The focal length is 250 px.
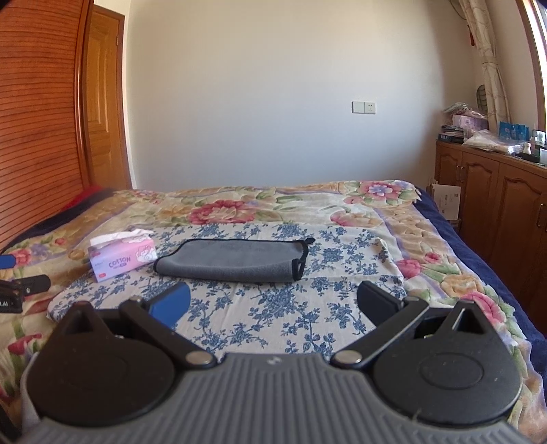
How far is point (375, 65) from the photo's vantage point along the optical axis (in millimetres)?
1373

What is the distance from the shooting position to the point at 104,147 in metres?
1.522

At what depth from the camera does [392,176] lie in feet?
5.364

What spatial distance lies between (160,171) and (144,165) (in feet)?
0.557

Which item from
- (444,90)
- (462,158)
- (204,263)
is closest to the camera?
(204,263)

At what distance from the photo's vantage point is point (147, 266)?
48.4 centimetres

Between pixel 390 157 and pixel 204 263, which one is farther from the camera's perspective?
pixel 390 157

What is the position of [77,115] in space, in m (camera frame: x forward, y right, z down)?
(0.787, -0.877, -0.479)

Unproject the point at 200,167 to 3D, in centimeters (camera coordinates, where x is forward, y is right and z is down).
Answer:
(181.4, -55.9, -42.1)

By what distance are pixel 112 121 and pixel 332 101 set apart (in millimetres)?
1656

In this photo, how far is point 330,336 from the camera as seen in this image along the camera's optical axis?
0.297 meters

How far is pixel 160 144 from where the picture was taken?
1.780 m

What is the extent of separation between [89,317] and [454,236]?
2.603ft

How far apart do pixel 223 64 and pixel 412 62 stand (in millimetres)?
1337

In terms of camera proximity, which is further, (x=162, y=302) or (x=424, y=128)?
(x=424, y=128)

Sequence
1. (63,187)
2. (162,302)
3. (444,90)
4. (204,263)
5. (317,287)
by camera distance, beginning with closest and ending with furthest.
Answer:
(162,302) → (317,287) → (204,263) → (63,187) → (444,90)

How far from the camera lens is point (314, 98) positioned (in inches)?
60.24

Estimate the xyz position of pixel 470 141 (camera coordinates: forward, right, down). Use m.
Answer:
(1.041, 1.083, -0.458)

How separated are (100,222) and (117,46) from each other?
1721 millimetres

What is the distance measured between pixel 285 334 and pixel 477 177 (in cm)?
134.8

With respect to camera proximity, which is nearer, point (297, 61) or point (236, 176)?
point (297, 61)

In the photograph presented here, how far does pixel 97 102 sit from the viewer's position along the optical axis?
1369mm

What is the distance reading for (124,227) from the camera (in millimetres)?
754
